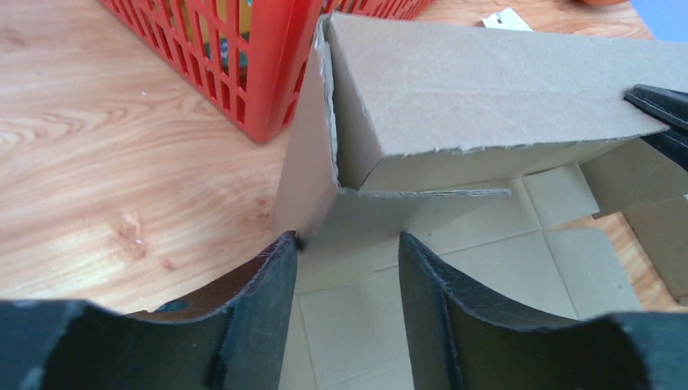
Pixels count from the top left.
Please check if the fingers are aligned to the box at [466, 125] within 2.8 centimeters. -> Nope.
